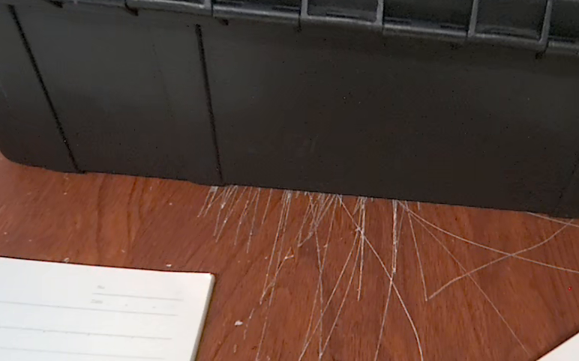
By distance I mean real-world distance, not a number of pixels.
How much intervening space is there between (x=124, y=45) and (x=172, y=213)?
0.072m

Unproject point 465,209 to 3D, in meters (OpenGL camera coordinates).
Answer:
(0.088, -0.013, -0.239)

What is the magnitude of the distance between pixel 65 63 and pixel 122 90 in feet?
0.070

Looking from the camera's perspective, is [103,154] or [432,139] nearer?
[432,139]

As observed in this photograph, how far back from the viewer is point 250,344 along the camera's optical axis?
0.648 feet

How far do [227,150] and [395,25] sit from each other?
0.323 ft

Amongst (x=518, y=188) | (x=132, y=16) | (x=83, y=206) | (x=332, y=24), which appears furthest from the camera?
(x=83, y=206)

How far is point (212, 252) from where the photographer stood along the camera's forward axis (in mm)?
229

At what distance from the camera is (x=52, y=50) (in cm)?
21.7

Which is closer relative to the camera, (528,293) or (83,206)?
(528,293)

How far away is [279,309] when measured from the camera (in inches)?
8.15

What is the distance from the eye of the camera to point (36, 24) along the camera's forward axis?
8.26 inches

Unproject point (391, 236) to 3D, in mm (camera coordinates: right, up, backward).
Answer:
(49, -24, -230)

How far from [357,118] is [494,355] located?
10.6cm

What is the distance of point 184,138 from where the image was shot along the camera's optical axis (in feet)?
0.780

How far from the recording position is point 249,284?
0.710ft

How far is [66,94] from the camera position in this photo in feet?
0.765

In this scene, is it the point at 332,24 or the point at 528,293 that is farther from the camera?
the point at 528,293

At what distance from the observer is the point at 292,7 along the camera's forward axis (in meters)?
0.179

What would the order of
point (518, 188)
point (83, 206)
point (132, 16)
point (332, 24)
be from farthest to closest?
point (83, 206), point (518, 188), point (132, 16), point (332, 24)

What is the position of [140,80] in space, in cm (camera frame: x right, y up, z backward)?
(-5.6, 3.6, -22.0)

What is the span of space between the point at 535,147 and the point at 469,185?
3.5 centimetres

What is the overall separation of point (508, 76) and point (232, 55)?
0.345ft
